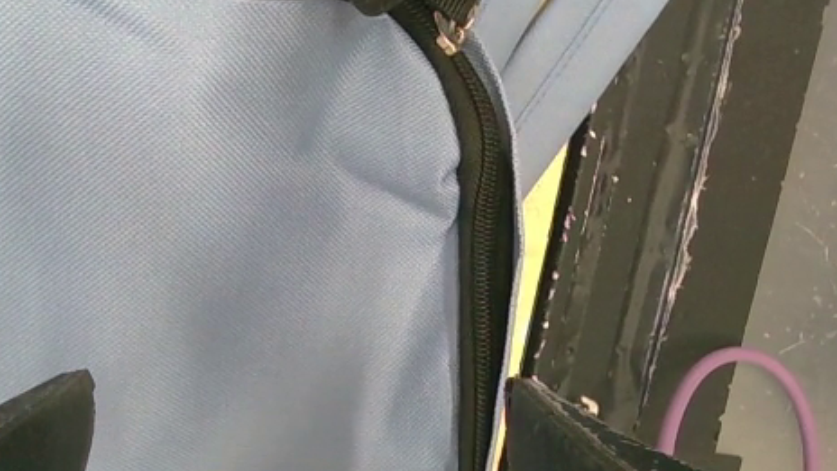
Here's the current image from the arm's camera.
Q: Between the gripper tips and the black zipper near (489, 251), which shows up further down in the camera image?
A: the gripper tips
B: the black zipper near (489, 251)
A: A: the gripper tips
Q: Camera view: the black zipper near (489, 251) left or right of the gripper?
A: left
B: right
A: B: right
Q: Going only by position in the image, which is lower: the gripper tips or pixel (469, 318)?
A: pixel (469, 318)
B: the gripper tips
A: B: the gripper tips
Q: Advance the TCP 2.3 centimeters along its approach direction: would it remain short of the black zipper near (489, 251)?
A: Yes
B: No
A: A: Yes
